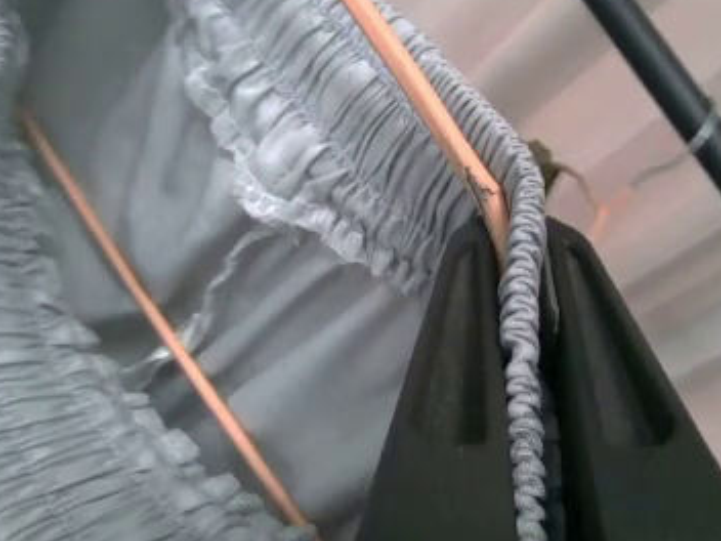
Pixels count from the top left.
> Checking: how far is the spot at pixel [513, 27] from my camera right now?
Approximately 114.7 centimetres.
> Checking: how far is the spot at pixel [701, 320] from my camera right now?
Approximately 105.6 centimetres.
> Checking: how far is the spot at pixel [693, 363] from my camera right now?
Approximately 108.5 centimetres.
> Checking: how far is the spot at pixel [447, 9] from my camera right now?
Approximately 121.9 centimetres.
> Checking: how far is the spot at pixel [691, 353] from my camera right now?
Approximately 108.0 centimetres.
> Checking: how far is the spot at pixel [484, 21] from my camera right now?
Approximately 117.7 centimetres.
